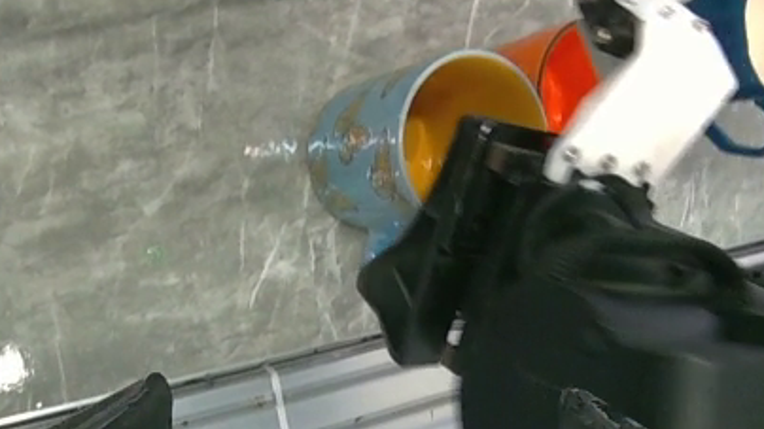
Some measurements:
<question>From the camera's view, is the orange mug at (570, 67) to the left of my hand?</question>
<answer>No</answer>
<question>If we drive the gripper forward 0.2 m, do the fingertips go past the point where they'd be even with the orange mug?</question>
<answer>No</answer>
